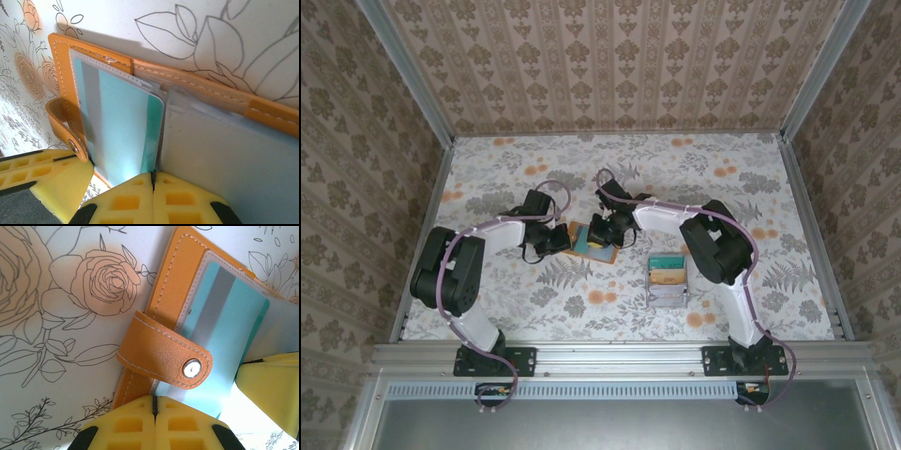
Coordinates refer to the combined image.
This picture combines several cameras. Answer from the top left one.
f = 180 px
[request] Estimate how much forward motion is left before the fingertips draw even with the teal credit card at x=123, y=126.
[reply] Approx. 0.8 cm.
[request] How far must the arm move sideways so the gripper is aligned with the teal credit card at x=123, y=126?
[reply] From here, 1.4 cm to the left.
